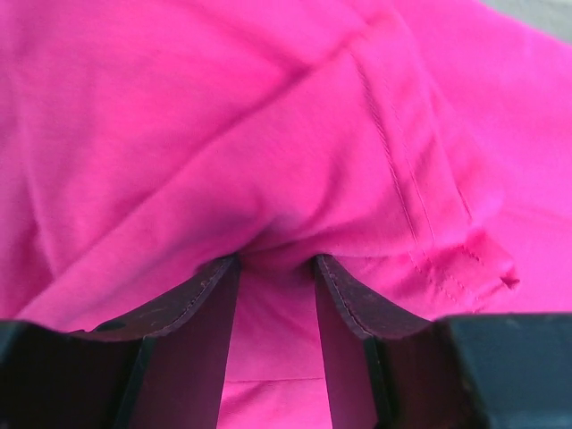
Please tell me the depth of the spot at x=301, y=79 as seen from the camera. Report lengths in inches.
5.5 inches
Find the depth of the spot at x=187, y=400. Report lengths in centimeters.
7.9 centimeters
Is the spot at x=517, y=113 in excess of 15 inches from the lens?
no
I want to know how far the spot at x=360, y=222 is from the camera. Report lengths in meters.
0.155 meters
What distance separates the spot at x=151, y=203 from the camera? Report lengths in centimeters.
14.1 centimeters
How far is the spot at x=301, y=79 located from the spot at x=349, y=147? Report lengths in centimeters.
3.4 centimeters
